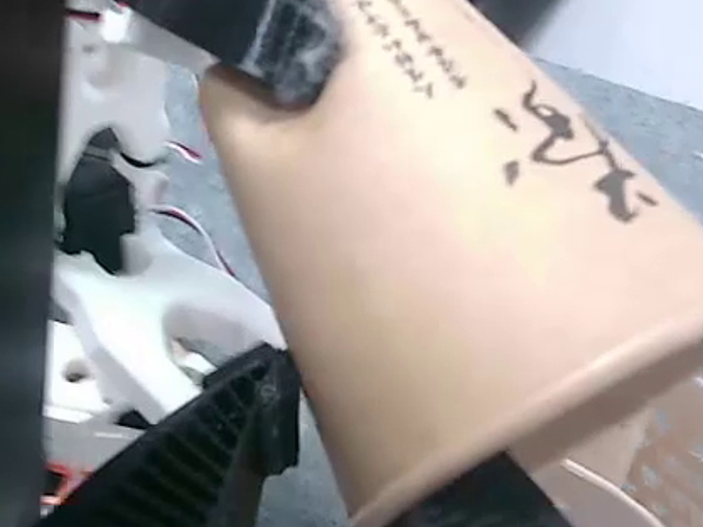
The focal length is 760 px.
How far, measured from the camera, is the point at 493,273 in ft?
0.352

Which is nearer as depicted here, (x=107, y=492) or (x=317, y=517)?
(x=107, y=492)

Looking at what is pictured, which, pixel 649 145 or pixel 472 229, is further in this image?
pixel 649 145

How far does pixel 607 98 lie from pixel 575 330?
0.701 meters

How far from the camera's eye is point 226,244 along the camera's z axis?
51.6 cm

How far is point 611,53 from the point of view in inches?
40.95

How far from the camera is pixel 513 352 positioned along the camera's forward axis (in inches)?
3.90

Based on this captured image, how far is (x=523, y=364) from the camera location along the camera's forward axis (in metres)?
0.098

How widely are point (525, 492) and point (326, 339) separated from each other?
0.037m

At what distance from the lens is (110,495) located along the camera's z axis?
0.094 metres

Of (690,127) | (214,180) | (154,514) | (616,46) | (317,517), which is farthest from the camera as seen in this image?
(616,46)

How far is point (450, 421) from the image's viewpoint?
0.328 ft

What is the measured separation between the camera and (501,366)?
0.325 feet

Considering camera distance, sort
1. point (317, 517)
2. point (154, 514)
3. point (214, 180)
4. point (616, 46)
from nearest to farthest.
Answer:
point (154, 514) < point (317, 517) < point (214, 180) < point (616, 46)

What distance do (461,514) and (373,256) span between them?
0.042m

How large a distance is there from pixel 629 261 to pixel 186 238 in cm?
43.3

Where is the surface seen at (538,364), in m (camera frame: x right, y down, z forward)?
(0.023, 0.013, 0.096)

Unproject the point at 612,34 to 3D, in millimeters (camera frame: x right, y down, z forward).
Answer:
(360, -316, 1051)

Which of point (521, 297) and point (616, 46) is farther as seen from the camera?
point (616, 46)

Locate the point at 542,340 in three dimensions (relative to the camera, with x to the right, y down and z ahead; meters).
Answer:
(0.024, 0.010, 0.098)

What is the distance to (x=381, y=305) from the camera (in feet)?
0.377

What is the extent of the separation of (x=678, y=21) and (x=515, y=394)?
95.4cm

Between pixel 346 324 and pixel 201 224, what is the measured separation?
0.416 metres
